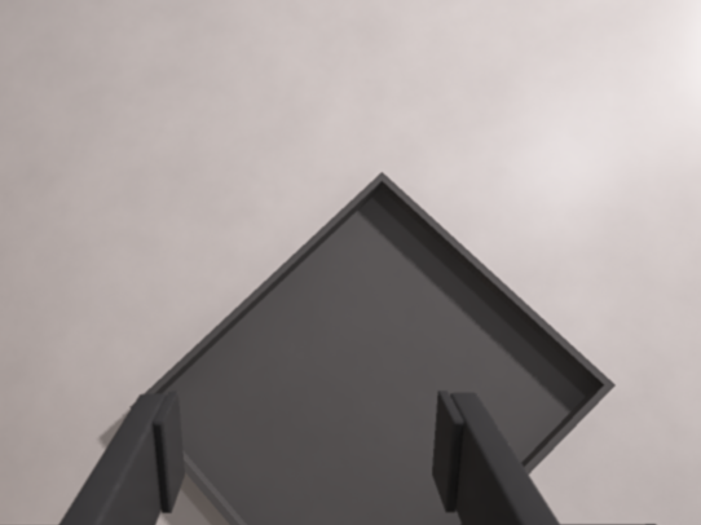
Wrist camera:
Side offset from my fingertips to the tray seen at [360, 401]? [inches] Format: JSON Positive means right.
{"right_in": 1.7}

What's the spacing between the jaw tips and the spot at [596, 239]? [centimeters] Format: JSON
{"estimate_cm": 41.4}

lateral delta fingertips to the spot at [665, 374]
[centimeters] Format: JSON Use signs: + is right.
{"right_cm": 27.7}

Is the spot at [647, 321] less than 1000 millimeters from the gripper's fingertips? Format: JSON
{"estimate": true}

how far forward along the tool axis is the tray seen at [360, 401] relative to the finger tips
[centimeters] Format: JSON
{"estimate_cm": 28.4}

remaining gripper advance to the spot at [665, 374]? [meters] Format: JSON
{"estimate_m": 0.282}

